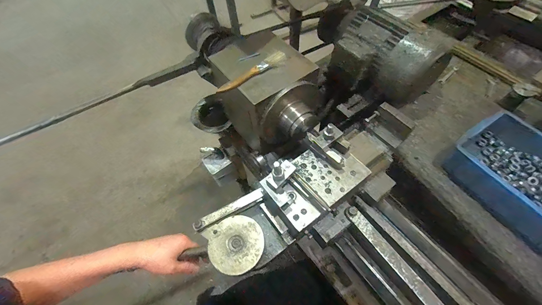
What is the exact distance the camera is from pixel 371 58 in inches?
23.03

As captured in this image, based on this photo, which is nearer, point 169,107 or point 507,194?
point 507,194

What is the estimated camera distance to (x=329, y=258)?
56.8 centimetres

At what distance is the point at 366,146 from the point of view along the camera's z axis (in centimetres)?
53.3

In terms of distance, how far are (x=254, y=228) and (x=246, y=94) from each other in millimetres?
248

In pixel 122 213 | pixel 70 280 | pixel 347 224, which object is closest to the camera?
pixel 70 280

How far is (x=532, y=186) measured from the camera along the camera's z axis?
0.496 metres

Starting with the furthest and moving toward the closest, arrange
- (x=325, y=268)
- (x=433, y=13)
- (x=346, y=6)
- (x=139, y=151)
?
(x=139, y=151)
(x=433, y=13)
(x=346, y=6)
(x=325, y=268)

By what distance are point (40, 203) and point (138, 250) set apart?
1.929 meters

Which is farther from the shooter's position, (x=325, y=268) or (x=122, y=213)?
(x=122, y=213)

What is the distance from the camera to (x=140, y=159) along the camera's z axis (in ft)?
5.755

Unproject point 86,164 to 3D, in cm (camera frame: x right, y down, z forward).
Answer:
(-139.9, 8.9, 182.9)

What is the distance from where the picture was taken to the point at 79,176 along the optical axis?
5.888 ft

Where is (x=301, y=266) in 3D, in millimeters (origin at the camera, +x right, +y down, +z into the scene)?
(99, 364, 771)

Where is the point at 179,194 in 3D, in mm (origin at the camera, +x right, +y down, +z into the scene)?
(-586, 267, 1539)

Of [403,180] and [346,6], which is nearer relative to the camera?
[403,180]

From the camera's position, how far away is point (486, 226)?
0.484 m

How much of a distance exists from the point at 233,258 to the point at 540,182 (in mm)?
632

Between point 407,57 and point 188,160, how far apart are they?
4.579ft

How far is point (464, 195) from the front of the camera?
1.684 ft

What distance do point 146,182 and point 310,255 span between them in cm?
137.0

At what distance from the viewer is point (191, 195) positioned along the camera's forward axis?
1533mm

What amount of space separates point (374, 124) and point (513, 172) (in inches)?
12.10
